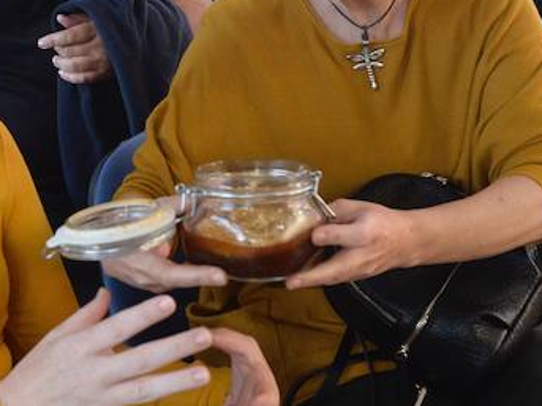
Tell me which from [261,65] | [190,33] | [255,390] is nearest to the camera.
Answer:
[255,390]

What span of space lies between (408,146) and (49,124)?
0.92 m

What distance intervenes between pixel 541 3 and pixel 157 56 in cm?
299

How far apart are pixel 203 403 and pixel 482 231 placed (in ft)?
1.36

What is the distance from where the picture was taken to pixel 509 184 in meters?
1.39

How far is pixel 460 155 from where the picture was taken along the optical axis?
151 cm

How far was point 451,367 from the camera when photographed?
131 cm

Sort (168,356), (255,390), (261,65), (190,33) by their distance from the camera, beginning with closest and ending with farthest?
1. (168,356)
2. (255,390)
3. (261,65)
4. (190,33)

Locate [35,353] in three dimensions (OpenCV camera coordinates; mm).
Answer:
(-224, 143, 963)

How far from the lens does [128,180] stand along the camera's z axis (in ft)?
4.78

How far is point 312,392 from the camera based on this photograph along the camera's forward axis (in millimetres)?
1456

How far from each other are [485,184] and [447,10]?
0.85ft

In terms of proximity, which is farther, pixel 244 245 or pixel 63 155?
pixel 63 155

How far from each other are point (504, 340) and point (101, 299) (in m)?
0.55

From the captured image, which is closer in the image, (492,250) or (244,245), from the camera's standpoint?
(244,245)

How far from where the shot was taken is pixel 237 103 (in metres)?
1.49

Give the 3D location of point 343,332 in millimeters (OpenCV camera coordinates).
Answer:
(101, 182, 1475)

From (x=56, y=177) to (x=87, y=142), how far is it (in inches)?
9.4

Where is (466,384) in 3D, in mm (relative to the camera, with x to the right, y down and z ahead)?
(241, 223, 1314)

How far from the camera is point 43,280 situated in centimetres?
132

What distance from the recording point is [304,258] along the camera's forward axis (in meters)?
1.08

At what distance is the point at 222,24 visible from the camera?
1514mm
